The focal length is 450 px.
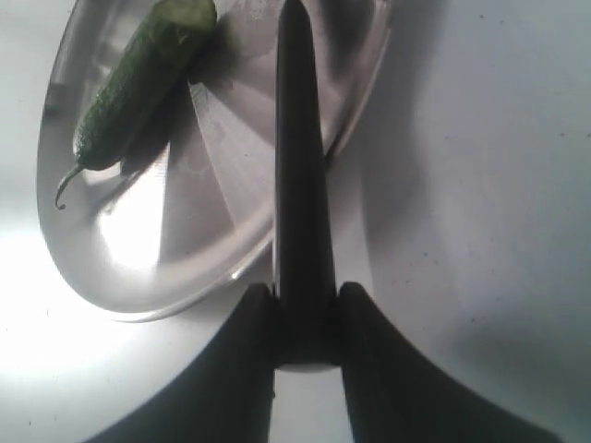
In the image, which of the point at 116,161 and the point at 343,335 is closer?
the point at 343,335

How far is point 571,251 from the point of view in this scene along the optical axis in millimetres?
114

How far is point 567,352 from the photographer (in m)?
0.110

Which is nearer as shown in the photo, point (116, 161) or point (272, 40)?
point (272, 40)

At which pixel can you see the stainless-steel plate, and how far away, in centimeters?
(185, 258), 20.2 centimeters

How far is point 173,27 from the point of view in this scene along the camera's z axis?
0.210 metres

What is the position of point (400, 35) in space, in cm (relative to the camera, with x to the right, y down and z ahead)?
(3.7, -5.8, 15.9)

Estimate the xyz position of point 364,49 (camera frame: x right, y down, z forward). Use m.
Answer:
(0.025, -0.055, 0.166)

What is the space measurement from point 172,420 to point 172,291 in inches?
5.56

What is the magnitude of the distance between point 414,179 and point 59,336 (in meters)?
0.225

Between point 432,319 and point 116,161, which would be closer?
point 432,319

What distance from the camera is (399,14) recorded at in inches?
6.32

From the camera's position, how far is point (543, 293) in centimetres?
11.6

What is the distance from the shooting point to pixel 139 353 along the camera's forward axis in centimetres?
21.3

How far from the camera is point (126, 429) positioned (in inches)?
2.50

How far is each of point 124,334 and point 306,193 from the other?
0.489 ft

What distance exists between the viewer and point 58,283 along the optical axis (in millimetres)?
278

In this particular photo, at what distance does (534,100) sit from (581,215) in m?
0.035

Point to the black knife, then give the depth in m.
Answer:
[299,176], 0.126 m
